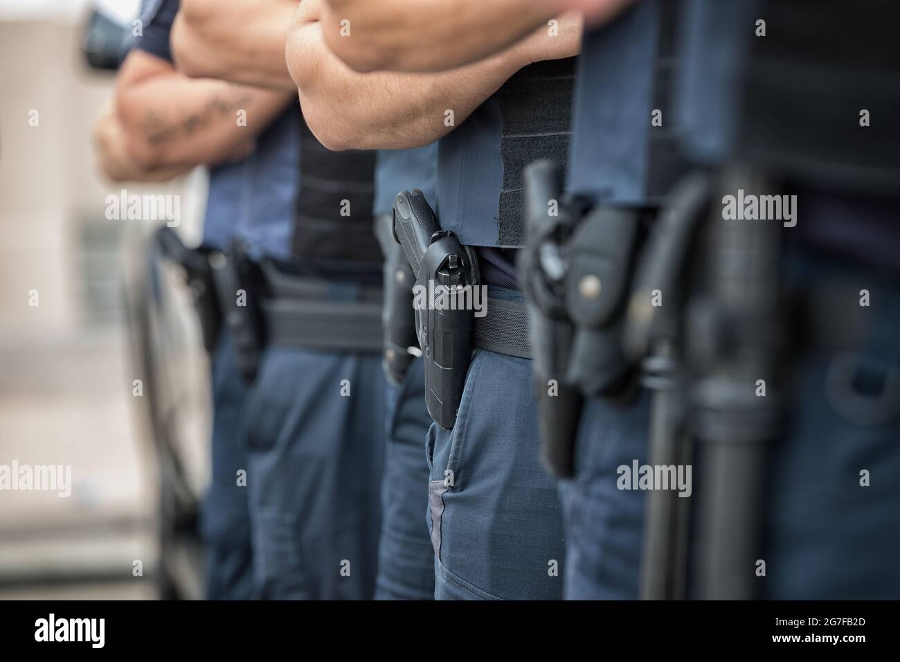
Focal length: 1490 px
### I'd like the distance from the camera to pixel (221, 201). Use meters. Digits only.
2.29

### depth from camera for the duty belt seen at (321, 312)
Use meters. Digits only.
2.09

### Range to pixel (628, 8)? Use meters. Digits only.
1.24

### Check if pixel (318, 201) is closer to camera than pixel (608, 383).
nope

